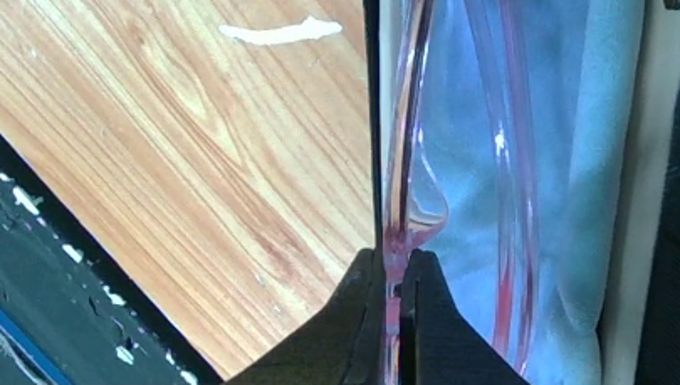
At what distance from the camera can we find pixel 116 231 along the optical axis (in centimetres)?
24.0

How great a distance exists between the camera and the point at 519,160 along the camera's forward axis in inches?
5.97

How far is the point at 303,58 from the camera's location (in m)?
0.18

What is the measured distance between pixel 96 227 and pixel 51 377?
0.279 ft

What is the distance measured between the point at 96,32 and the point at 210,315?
92 millimetres

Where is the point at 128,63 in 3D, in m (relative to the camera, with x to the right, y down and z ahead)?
(-0.057, -0.035, 0.204)

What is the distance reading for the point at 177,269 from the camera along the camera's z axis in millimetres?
235

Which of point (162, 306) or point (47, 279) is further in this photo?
point (47, 279)

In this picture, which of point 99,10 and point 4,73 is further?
point 4,73

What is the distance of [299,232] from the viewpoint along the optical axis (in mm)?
203

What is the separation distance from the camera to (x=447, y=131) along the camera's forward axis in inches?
6.15

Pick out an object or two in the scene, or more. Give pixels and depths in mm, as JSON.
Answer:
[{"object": "sunglasses", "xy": [517, 158], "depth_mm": 152}, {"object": "cloth", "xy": [598, 108], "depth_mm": 122}]

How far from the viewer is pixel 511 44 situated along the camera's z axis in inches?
5.59

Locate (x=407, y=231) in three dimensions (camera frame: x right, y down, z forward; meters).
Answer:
(0.016, 0.009, 0.165)

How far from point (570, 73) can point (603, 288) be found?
0.04m

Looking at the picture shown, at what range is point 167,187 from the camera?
0.22 metres

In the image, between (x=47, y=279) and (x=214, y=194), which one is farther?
(x=47, y=279)

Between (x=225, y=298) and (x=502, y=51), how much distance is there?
12.6cm
